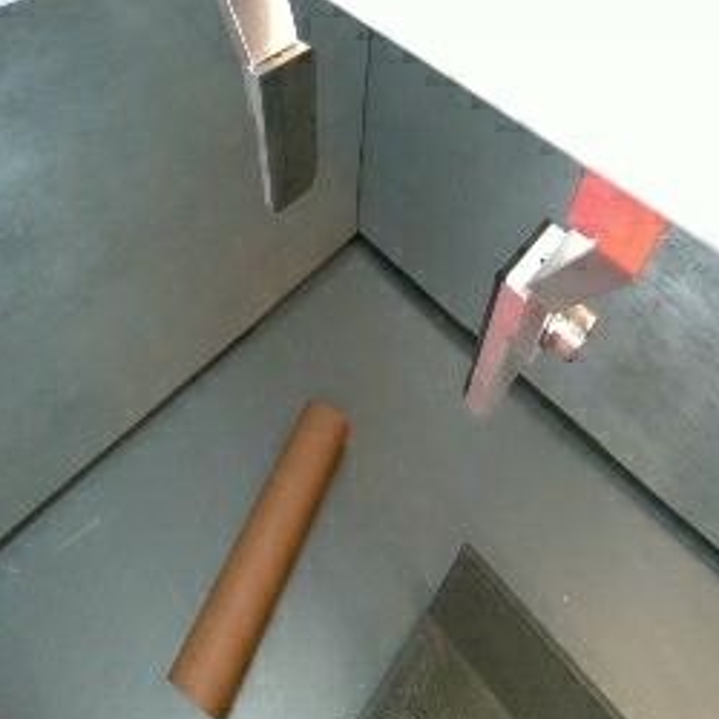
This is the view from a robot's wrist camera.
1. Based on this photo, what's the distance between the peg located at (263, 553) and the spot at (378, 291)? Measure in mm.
198
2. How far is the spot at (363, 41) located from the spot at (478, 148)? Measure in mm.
137
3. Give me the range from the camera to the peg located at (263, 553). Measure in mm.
259
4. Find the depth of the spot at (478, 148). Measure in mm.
362
